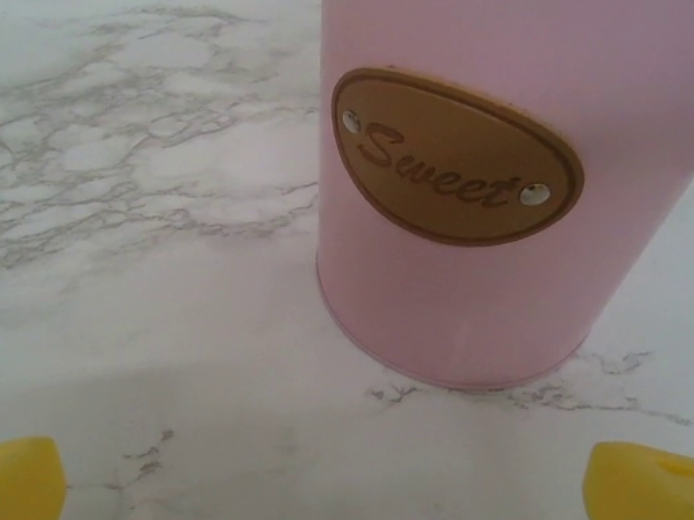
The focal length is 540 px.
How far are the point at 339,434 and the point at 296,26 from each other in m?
0.271

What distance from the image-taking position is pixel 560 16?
0.086m

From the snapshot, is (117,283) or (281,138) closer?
(117,283)

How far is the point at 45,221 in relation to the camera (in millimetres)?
215

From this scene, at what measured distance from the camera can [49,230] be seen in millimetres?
212

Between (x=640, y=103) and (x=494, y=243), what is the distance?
0.040 meters

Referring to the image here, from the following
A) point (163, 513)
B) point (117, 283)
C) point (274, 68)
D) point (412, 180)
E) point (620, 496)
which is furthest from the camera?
point (274, 68)

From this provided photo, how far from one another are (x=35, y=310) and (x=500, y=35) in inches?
6.96

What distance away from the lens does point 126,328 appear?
18.4 cm

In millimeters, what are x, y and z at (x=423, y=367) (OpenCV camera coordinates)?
(24, 34, 170)

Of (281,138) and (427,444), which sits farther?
(281,138)

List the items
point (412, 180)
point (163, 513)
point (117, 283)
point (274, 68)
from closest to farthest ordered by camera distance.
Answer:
point (412, 180)
point (163, 513)
point (117, 283)
point (274, 68)

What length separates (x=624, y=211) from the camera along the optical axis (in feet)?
0.394

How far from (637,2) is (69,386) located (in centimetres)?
17.8

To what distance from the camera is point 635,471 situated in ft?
0.269

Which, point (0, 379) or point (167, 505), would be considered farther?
point (0, 379)

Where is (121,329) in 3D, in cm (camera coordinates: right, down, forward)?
(-7.9, 2.4, 18.3)

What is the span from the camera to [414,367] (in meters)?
0.172

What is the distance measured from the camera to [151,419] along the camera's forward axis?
0.162 metres

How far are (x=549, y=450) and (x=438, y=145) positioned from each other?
10.6 cm

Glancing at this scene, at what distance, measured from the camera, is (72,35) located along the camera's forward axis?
32.0 cm

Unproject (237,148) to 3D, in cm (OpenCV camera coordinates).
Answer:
(-5.2, -5.4, 25.3)

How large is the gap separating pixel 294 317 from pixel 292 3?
26.1cm
